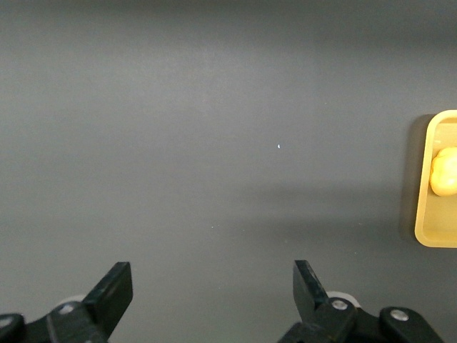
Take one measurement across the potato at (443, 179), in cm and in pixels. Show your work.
Real span ≈ 8.8 cm
Opposite edges: (443, 149), (443, 196)
Apparent span = 196 - 149 = 47 px
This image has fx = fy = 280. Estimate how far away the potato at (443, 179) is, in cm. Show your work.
Depth = focal length · real span / apparent span = 280 · 8.8 / 47 = 52.4 cm
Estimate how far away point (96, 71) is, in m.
0.551
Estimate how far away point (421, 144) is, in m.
0.530
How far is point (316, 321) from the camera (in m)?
0.096
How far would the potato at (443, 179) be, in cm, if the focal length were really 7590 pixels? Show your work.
Depth = focal length · real span / apparent span = 7590 · 8.8 / 47 = 1421.1 cm
